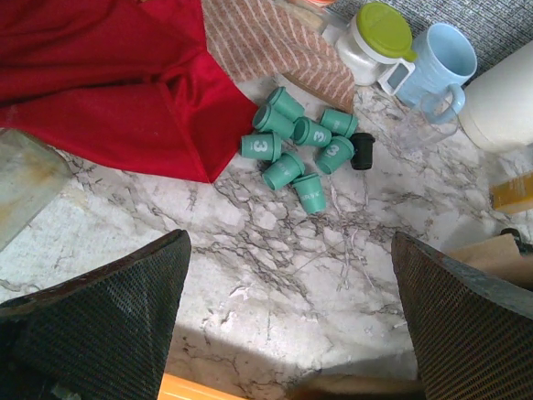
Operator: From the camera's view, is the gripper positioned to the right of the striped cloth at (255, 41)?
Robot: yes
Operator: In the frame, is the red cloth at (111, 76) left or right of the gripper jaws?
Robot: left
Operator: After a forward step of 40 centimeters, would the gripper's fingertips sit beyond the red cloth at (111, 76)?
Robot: yes
